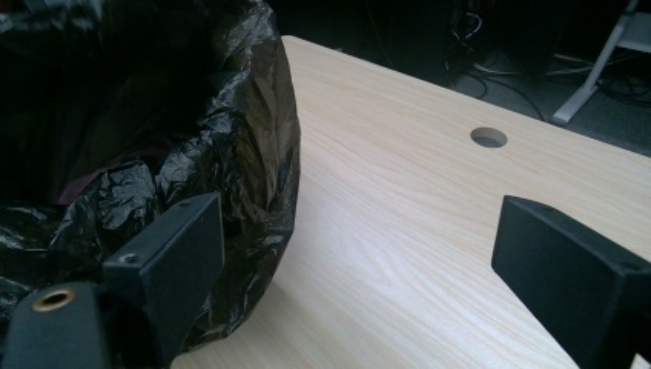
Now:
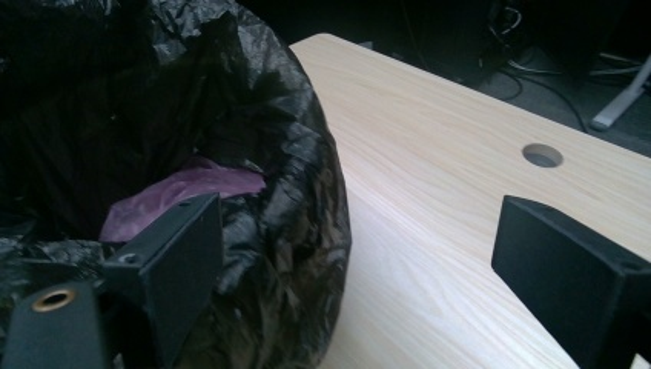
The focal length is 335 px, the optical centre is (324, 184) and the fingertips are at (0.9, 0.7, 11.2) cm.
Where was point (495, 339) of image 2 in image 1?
[440, 302]
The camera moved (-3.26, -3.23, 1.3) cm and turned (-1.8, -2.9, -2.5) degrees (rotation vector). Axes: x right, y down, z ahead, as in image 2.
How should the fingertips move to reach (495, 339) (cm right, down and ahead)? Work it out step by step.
Match in image 1: (440, 302)
Lens distortion: small
With the camera's turn undone = (440, 302) rotated by (1.8, 2.9, 2.5) degrees = (453, 298)
Shift in x = 453 − 495 = -42 px
Pixels from centre = 453 − 324 = 129 px
Depth = (focal length × move right − pixels from centre × move ahead) / shift = (335 × (-3.26) − 129 × 1.3) / (-42) = (-1092.1 − 167.7) / (-42) = -1259.8 / (-42) = 30.0 cm
Right of the camera = (x − centre x) × depth / focal length = (495 − 324) × 30.0 / 335 = 15.3 cm
Down from the camera = (y − centre y) × depth / focal length = (339 − 184) × 30.0 / 335 = 13.9 cm
Offset = (right, down, depth) − fingertips = (15.3, 13.9, 30.0) − (0.9, 0.7, 11.2) = (14.4, 13.2, 18.8) cm
Between the fingers? no
